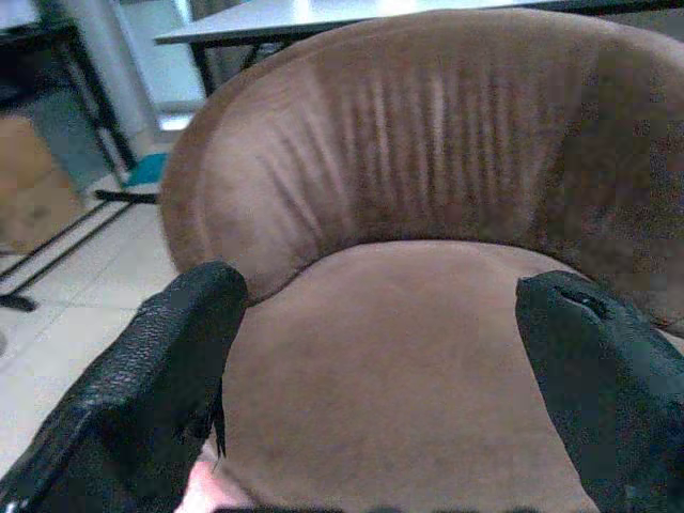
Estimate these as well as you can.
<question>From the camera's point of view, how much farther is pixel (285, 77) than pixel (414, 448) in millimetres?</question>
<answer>248 mm</answer>
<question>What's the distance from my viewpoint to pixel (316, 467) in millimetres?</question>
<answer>472 mm</answer>
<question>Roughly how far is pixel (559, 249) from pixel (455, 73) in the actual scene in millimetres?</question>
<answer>328 mm</answer>
